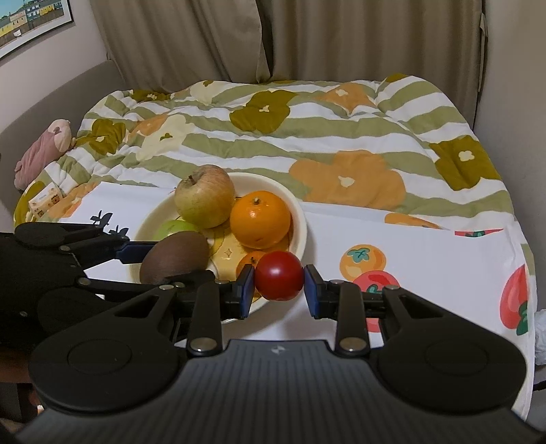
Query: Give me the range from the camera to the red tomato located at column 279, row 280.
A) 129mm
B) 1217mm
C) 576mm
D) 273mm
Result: A
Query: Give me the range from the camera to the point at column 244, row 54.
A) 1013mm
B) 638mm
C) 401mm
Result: A
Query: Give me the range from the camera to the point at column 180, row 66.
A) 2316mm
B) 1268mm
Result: B
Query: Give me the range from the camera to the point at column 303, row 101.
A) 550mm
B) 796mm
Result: B
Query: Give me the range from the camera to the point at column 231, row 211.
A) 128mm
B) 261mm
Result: B
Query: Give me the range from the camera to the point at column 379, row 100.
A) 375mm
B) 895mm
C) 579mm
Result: B
